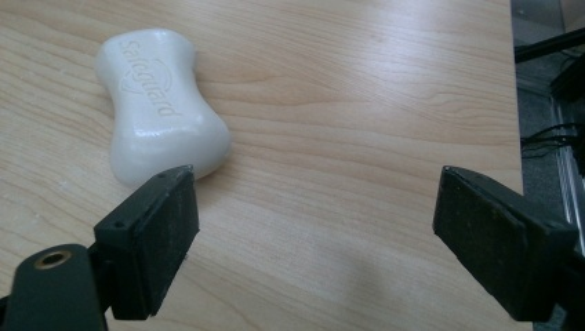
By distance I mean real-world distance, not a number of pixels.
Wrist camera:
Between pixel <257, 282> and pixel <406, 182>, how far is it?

~8.6 cm

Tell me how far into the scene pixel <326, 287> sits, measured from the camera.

~12.2 cm

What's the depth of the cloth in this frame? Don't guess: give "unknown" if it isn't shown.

unknown

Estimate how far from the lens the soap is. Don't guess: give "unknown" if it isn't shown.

~12.6 cm

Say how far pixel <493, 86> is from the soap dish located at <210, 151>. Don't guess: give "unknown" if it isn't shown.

unknown

